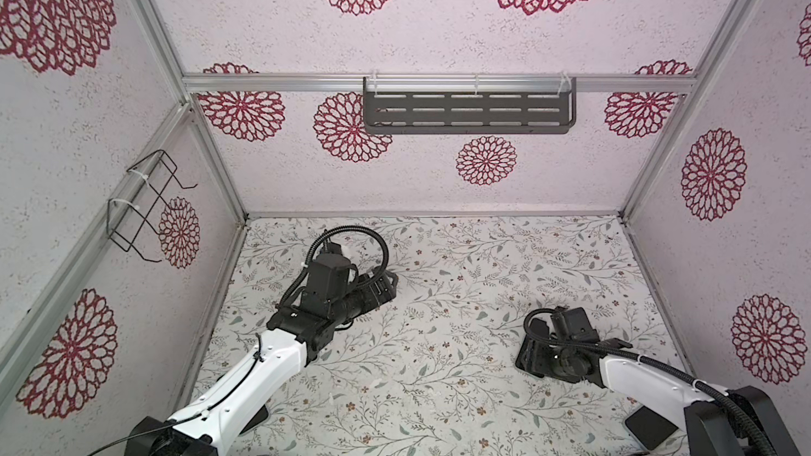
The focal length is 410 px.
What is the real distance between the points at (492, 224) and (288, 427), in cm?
76.4
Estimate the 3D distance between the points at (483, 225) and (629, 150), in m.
0.444
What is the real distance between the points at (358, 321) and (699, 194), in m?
0.885
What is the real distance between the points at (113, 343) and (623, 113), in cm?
123.8
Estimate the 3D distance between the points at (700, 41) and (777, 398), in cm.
75.0
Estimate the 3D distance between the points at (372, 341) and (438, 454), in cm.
28.9
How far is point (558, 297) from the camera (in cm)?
105.4
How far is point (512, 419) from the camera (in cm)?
86.0
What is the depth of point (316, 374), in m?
0.922
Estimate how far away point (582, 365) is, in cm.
66.8
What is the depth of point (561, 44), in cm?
89.8
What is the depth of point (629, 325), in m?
1.001
